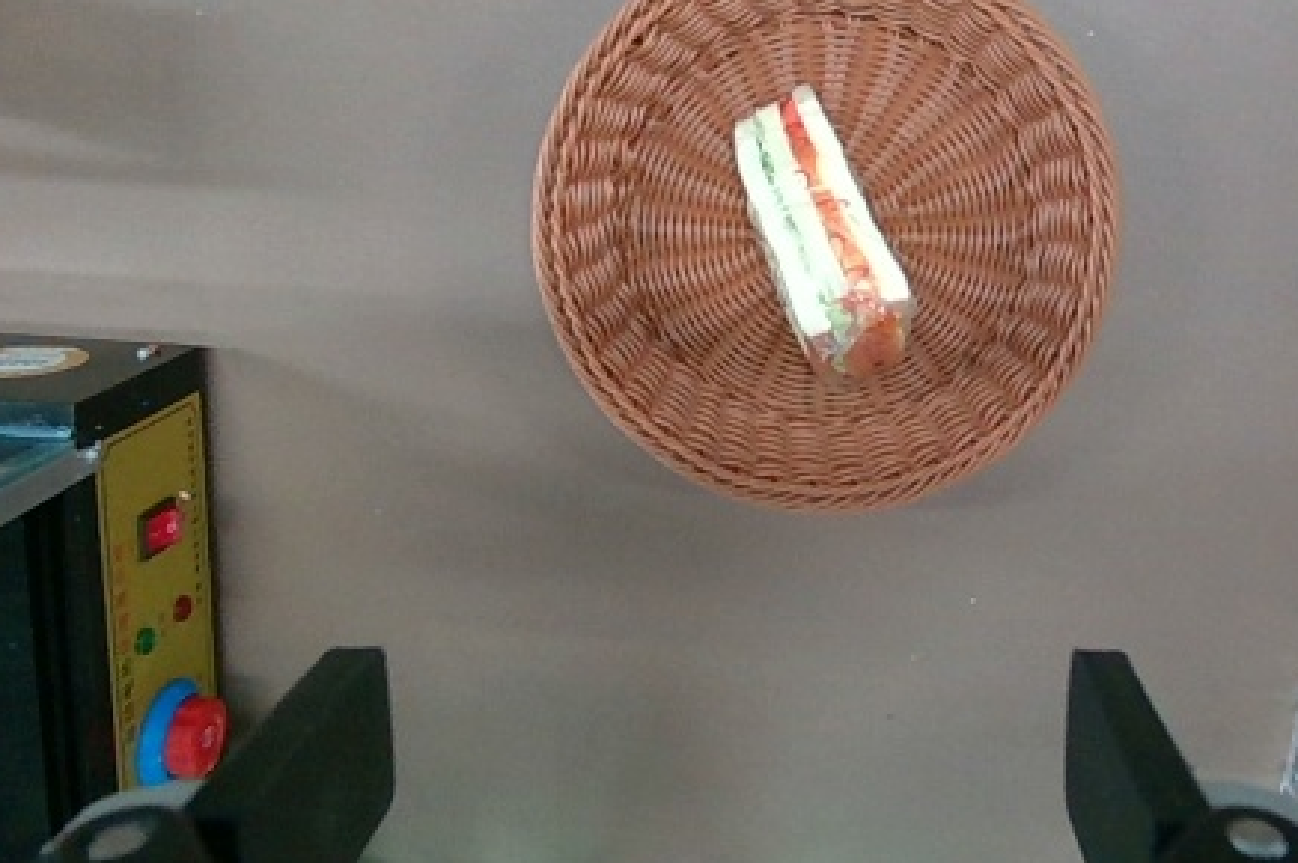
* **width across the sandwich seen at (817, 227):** 0.053 m.
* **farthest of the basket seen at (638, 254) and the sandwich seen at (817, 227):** The basket.
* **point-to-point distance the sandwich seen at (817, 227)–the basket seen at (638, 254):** 0.132 m.
